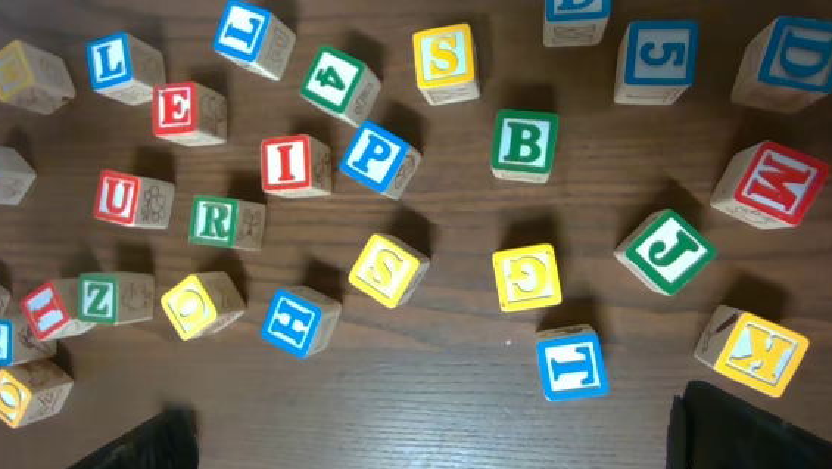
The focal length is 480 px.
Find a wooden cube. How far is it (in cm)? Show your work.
Pixel: (340, 89)
Edge pixels: (309, 69), (373, 102)
Apparent size = sqrt((373 - 309)^2 + (102 - 69)^2) = 72 px
Physical size: about 3.9 cm
Depth = focal length * physical size / apparent size = 480 * 3.9 / 72 = 26.0 cm
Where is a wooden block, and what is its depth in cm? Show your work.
Pixel: (753, 351)
Edge pixels: (736, 381), (764, 320)
Apparent size = sqrt((764 - 736)^2 + (381 - 320)^2) = 67 px
Physical size: about 3.0 cm
Depth = focal length * physical size / apparent size = 480 * 3.0 / 67 = 21.5 cm
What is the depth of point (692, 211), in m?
0.246
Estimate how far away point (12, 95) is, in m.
0.305
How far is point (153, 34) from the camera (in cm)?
31.6
